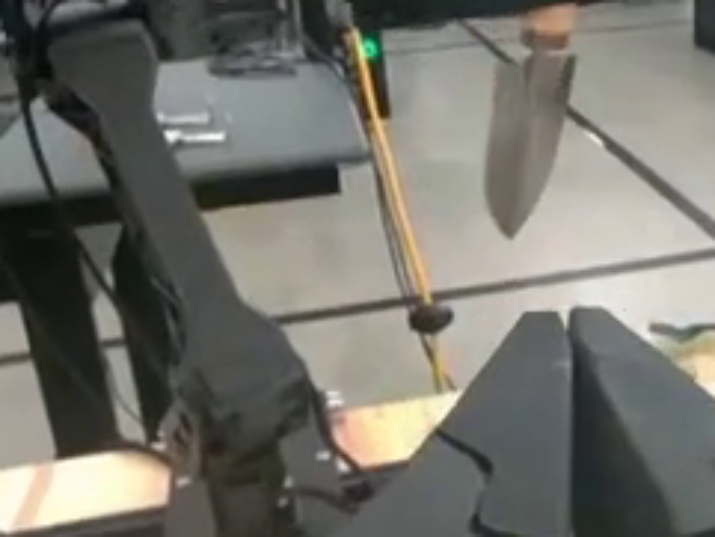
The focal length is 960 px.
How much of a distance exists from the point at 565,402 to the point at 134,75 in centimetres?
61.9

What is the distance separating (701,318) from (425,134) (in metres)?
2.145

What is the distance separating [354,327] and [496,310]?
419mm

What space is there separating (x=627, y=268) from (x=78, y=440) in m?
2.115

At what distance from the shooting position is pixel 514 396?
8.1 centimetres

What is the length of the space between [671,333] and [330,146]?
0.552 metres

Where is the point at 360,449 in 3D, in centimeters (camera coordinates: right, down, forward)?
(0.5, 14.4, 79.0)

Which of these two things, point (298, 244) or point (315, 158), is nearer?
point (315, 158)

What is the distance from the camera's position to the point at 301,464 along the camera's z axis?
69.3cm

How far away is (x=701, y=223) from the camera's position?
3191 millimetres

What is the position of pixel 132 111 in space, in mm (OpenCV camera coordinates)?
(-148, -106, 656)

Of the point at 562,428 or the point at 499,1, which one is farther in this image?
the point at 499,1

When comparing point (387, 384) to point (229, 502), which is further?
point (387, 384)

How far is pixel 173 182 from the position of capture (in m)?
0.658

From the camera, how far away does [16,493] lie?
0.797 meters

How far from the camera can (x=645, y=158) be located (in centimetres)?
381.2

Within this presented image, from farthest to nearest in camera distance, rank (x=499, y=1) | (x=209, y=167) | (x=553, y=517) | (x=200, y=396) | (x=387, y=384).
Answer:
(x=387, y=384), (x=209, y=167), (x=200, y=396), (x=499, y=1), (x=553, y=517)

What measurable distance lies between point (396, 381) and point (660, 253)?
103.5 centimetres

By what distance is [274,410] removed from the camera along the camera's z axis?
65.5 cm

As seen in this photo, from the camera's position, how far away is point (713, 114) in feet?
13.858

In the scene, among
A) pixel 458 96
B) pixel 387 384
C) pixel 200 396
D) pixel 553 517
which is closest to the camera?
pixel 553 517

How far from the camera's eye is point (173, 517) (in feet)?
2.343

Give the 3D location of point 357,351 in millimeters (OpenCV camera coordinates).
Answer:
(8, 228, 2734)
